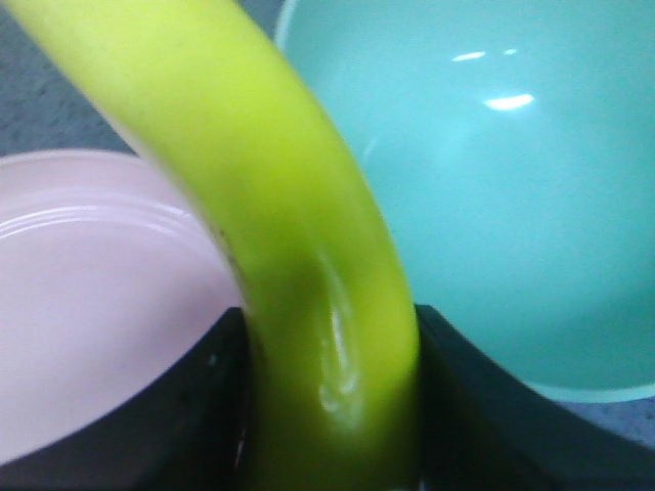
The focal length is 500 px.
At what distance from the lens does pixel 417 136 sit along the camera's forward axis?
246 mm

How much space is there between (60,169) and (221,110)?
16.9 cm

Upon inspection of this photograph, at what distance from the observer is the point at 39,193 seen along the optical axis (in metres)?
0.215

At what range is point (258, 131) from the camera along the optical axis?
0.080m

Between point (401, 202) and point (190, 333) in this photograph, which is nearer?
point (190, 333)

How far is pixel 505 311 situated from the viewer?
216mm

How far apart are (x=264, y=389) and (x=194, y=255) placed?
13.8 centimetres

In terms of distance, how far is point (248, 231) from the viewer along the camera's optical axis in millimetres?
82

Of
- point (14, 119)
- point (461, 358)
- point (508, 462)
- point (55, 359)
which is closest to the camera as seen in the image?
point (508, 462)

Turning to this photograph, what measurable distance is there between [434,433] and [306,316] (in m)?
0.034

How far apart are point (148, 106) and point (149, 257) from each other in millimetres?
148

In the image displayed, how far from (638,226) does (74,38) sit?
23.4 cm

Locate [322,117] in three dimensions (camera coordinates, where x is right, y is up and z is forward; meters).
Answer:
(-0.001, 0.019, 0.088)

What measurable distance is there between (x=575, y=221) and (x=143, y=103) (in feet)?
0.718

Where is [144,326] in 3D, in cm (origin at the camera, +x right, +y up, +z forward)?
(-7.6, -4.2, 21.0)

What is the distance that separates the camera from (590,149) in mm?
246

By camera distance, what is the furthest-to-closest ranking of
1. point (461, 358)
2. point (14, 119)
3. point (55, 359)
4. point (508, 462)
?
point (14, 119)
point (55, 359)
point (461, 358)
point (508, 462)

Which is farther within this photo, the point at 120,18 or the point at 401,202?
the point at 401,202

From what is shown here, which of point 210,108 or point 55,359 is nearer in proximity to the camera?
point 210,108

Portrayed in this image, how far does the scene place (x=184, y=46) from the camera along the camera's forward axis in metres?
0.078

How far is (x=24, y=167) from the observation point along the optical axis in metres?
0.213

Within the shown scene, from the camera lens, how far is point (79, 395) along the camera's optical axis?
200mm

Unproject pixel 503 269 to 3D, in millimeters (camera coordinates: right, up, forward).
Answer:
(80, -20, 232)
